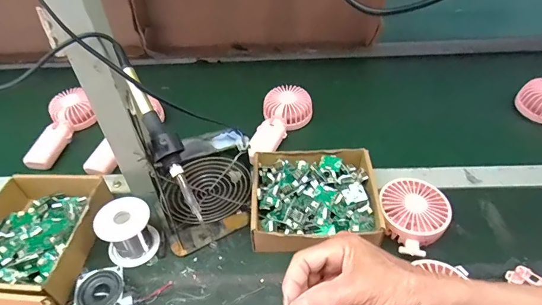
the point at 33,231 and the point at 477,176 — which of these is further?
the point at 477,176

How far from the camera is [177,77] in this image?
807 millimetres

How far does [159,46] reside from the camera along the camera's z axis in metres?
0.811

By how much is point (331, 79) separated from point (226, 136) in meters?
0.454

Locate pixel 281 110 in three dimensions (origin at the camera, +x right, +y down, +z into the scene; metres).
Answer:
(0.018, -0.074, 0.632)

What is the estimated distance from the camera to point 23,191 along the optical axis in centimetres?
52.2

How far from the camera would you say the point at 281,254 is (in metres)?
0.461

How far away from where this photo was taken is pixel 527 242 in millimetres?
478

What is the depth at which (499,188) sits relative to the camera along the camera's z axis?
518 millimetres

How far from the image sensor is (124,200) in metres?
0.460

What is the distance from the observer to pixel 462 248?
458 millimetres

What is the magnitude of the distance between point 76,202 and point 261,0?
613 millimetres

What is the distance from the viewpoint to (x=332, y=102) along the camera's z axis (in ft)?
2.787

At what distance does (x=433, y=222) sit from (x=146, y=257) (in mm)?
365

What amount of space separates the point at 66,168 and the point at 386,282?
1.935 ft

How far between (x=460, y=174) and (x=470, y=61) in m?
0.351

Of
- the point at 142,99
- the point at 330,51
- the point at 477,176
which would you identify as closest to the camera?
the point at 142,99

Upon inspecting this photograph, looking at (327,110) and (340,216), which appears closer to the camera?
(340,216)

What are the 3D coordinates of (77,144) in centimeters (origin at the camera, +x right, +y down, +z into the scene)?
(-36.1, -1.5, 67.6)

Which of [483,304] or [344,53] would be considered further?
[344,53]

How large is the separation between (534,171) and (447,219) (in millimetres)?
213

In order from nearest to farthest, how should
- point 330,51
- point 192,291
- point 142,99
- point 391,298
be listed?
1. point 391,298
2. point 142,99
3. point 192,291
4. point 330,51

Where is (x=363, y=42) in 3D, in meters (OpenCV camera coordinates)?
(0.203, -0.242, 0.799)
